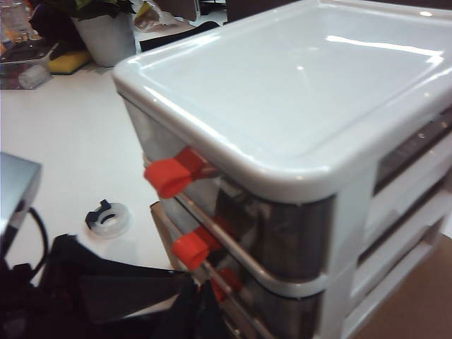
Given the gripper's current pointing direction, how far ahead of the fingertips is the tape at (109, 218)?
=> Around 10.5in to go.
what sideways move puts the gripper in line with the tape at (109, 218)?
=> About 6.2in to the left, I think.
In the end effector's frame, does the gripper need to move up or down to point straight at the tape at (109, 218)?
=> Shift down.
